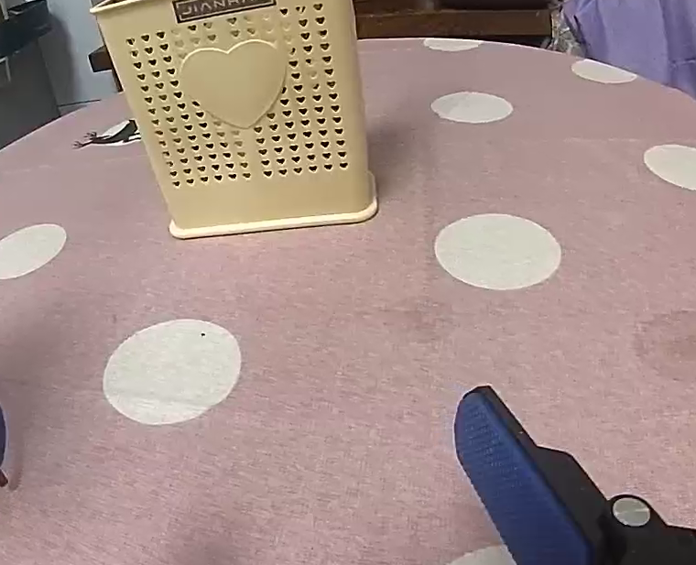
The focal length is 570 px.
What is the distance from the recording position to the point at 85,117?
575mm

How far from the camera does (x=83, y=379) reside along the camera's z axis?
0.256m

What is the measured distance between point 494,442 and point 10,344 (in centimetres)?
28.0

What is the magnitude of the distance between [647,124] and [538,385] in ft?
0.961

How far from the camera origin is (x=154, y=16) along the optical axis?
256 millimetres

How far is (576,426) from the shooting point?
211mm

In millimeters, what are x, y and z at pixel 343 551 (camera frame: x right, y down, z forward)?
(2, 94, 182)

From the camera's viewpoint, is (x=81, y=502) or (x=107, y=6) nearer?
(x=81, y=502)

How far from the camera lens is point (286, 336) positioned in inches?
10.66

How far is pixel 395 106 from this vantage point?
0.478m

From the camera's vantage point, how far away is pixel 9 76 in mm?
810

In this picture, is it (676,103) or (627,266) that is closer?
(627,266)

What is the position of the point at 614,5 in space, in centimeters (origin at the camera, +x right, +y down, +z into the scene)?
(40.0, -37.0, 66.7)

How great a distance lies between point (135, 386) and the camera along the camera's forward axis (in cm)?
25.0

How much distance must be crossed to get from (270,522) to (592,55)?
2.458 ft

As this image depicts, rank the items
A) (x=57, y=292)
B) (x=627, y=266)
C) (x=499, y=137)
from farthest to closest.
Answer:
(x=499, y=137)
(x=57, y=292)
(x=627, y=266)

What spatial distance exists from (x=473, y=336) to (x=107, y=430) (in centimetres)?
17.1

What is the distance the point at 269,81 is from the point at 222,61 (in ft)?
0.090

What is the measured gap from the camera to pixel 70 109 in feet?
3.388

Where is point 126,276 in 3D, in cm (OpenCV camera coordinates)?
(-13.4, -0.3, 32.4)

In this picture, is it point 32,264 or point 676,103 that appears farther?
point 676,103

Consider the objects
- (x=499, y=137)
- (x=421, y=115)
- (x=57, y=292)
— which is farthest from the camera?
(x=421, y=115)

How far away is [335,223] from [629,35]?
1.986ft
